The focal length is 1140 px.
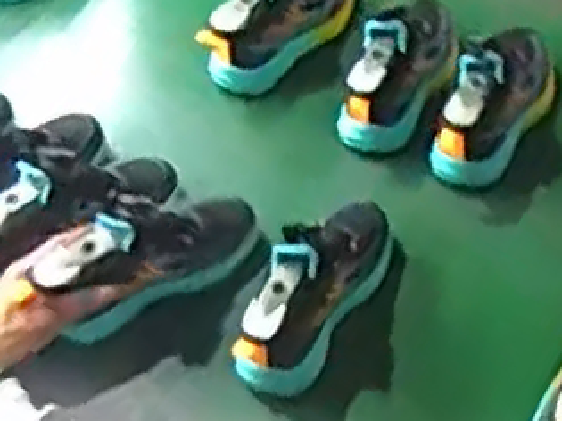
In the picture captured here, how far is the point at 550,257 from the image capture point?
3.170ft

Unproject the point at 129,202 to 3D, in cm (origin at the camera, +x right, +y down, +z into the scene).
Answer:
(-12.2, -0.6, 93.2)

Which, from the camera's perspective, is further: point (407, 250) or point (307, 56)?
point (307, 56)

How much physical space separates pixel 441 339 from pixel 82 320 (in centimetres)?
29.2

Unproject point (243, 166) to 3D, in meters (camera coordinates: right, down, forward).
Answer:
(-0.035, -0.041, 1.088)

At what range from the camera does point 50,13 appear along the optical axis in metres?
1.21

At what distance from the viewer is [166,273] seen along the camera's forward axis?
3.161 feet

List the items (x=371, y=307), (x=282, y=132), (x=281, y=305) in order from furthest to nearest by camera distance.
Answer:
(x=282, y=132)
(x=371, y=307)
(x=281, y=305)

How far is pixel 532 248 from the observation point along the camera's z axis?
97.6 cm

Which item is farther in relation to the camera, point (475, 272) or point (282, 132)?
point (282, 132)

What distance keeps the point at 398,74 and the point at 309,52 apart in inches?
5.20

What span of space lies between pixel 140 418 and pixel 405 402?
0.701 feet

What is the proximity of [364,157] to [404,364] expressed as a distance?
0.786ft

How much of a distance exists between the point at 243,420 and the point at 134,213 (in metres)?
0.19

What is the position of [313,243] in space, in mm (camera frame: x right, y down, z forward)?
(26, 26, 907)

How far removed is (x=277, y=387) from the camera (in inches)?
35.88

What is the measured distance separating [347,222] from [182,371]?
186 mm

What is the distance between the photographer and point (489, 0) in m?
1.20

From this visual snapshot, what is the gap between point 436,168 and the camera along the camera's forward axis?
3.379ft

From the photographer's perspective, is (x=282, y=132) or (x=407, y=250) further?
(x=282, y=132)

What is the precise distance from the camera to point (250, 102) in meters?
1.16

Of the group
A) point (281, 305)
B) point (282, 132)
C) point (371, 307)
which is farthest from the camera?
point (282, 132)

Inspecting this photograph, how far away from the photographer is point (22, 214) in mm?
950
